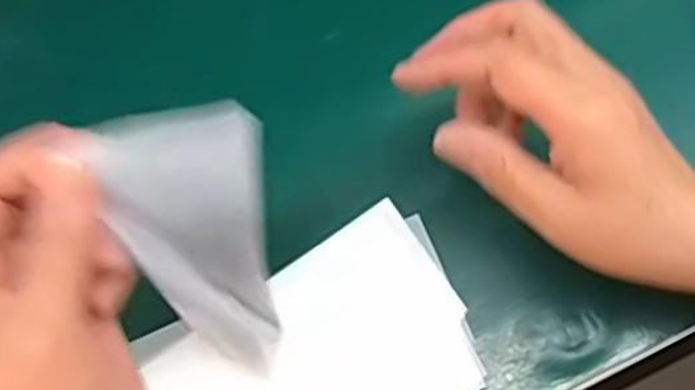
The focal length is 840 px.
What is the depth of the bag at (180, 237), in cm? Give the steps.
Edges: (211, 102), (255, 373)
Physical span ≈ 10.6 cm
Span in the image = √((255 − 211)² + (373 − 102)²) = 275 px
Distance = focal length × physical span ÷ span in the image = 840 × 10.6 ÷ 275 = 32.4 cm
